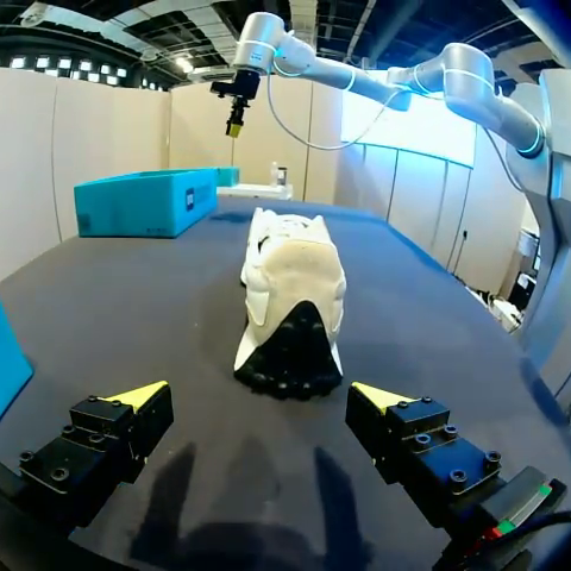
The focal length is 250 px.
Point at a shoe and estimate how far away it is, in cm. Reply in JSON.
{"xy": [294, 280], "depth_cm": 15.9}
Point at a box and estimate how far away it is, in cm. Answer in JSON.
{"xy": [159, 202], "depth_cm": 48.3}
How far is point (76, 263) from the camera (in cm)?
39.2
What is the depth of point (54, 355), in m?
0.19
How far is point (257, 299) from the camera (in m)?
0.18
